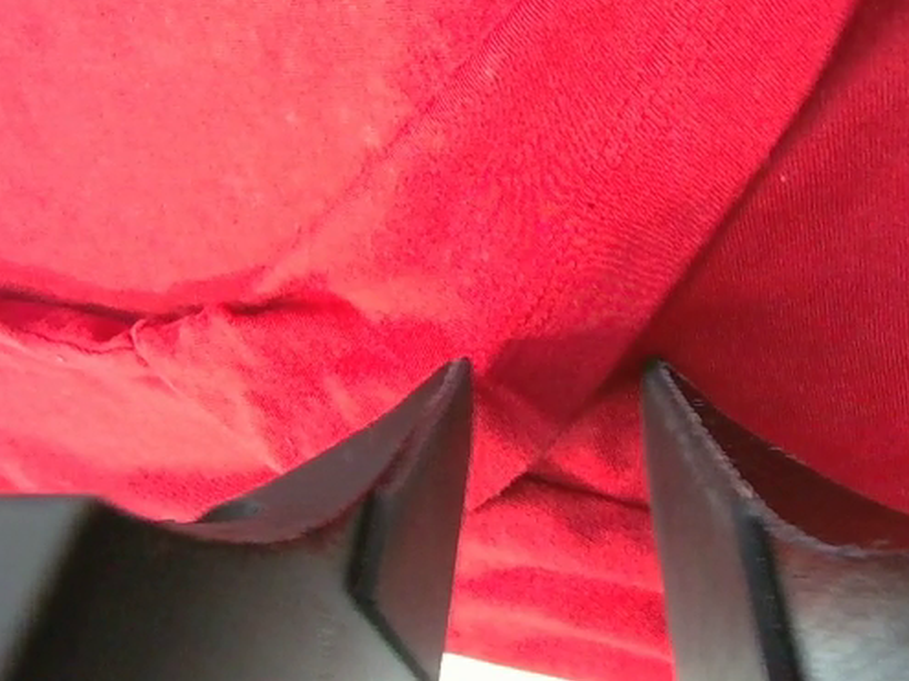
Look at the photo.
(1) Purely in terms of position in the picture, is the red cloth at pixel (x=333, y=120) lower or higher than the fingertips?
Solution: Higher.
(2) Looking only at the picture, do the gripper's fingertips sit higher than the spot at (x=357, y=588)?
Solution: Yes.
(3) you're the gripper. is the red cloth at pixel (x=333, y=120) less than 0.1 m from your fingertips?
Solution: Yes.
